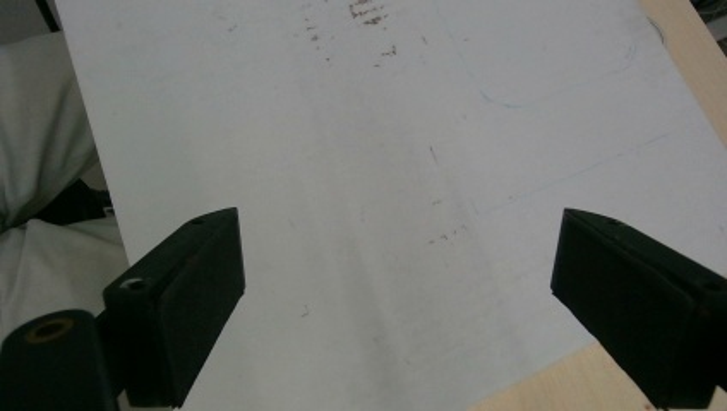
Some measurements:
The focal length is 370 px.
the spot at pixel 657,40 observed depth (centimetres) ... 36
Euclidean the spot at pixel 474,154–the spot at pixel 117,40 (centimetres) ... 30
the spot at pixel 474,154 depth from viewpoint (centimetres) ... 30
